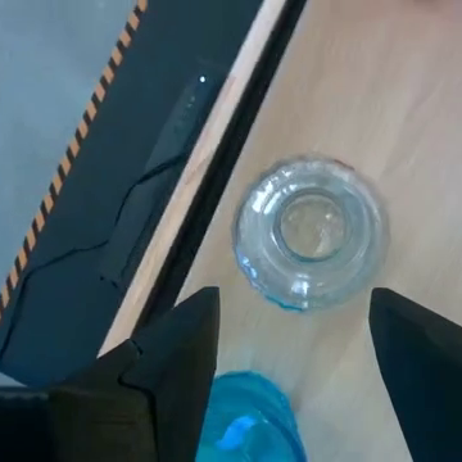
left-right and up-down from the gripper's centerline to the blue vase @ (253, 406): left by 1 centimeter, down by 9 centimeters
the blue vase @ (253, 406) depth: 19 centimeters
